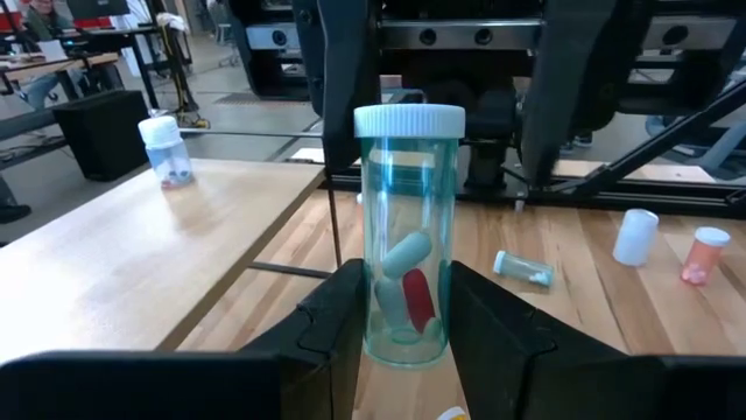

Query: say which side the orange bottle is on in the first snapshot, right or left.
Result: right
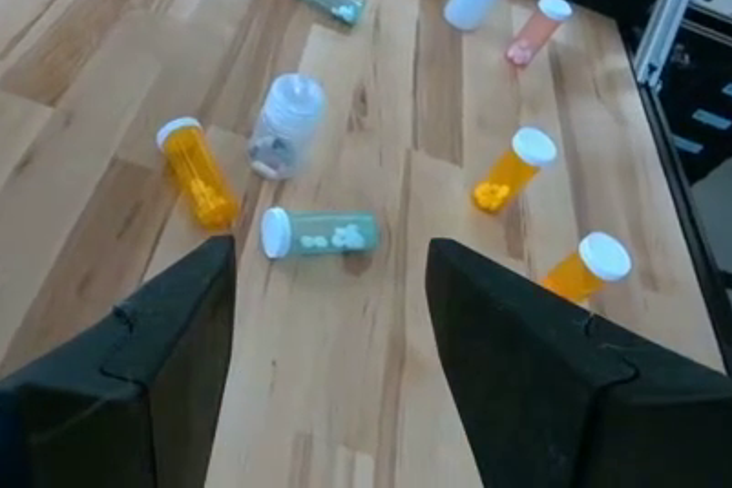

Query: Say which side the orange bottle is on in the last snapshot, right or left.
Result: left
